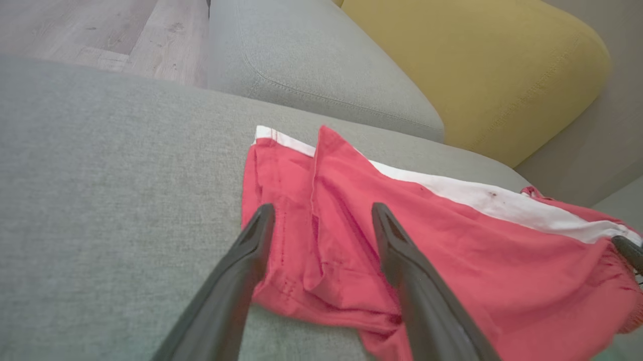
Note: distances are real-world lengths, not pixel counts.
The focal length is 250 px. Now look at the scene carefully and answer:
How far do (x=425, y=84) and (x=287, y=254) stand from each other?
825mm

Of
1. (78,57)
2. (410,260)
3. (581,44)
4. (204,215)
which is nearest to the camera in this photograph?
(410,260)

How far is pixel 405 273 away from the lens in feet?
0.250

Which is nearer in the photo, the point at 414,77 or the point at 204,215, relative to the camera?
the point at 204,215

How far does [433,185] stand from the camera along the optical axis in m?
0.224

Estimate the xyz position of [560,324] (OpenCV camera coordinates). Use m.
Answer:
(0.164, 0.091, 0.159)

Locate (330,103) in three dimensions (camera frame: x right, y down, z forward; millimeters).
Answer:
(16, -167, 460)

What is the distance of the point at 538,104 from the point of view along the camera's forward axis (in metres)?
0.571

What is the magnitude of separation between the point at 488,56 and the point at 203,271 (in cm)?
80.7

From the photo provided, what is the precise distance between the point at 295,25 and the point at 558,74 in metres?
0.609

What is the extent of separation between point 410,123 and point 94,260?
577mm

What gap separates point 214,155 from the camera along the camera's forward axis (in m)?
0.180

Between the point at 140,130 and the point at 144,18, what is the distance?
129.6 cm

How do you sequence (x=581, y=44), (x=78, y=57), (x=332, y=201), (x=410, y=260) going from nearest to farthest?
(x=410, y=260) → (x=332, y=201) → (x=581, y=44) → (x=78, y=57)

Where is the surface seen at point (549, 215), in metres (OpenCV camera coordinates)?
(0.204, 0.022, 0.212)

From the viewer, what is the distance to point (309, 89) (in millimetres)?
438

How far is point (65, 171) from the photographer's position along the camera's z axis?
129 mm

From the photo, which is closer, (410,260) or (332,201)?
(410,260)

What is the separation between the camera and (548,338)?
5.94 inches

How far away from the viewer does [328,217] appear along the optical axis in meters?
0.162

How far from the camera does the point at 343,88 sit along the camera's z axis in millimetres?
478

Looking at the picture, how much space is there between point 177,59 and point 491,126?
1.095 metres
